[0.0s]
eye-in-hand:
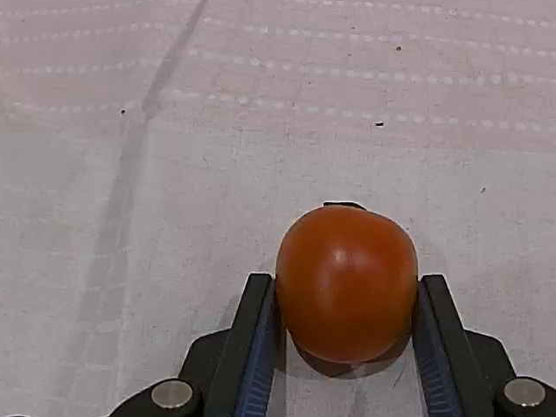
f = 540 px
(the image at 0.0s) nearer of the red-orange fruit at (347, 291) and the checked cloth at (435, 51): The red-orange fruit
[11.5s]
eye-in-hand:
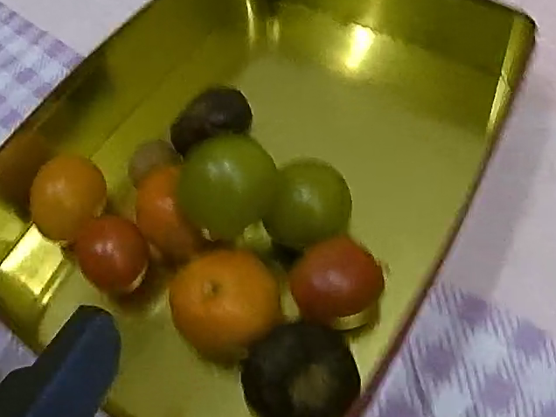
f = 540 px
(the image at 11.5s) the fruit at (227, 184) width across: 3.8 centimeters
